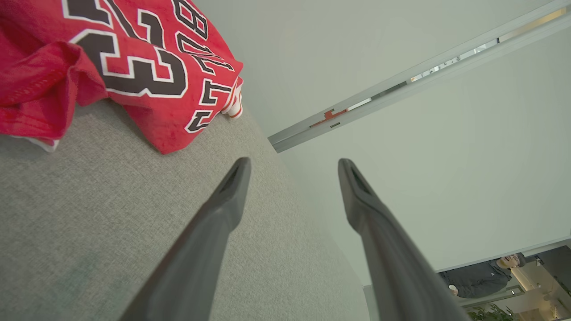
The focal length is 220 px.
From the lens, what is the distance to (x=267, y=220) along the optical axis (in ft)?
1.072

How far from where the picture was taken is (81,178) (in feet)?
0.480

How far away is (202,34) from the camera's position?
0.246 meters

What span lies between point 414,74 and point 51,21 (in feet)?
2.479

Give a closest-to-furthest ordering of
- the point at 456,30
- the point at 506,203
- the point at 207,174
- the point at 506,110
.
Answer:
the point at 207,174, the point at 456,30, the point at 506,110, the point at 506,203

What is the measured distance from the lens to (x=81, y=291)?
0.126 meters

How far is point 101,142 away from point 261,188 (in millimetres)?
220

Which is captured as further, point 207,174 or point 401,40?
point 401,40

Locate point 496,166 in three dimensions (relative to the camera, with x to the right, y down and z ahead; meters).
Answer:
(0.757, 0.047, 0.746)

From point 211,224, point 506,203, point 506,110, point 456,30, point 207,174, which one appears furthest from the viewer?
point 506,203

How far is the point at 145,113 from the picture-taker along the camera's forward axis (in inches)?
6.90

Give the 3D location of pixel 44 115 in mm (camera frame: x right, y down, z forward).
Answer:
(-144, -23, 122)

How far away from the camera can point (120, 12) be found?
0.162m

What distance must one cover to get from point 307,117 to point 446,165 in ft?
1.734

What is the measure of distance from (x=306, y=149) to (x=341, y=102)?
0.666 ft

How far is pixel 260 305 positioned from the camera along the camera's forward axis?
0.246 m

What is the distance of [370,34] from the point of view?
600 millimetres

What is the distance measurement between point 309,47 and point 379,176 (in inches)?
20.65

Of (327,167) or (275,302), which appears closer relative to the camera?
(275,302)

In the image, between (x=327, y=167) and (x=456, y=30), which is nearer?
(x=456, y=30)

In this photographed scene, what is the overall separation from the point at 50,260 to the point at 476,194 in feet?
3.669

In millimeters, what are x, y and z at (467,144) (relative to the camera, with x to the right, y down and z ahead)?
(621, -30, 721)

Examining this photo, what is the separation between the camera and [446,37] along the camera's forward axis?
583 millimetres
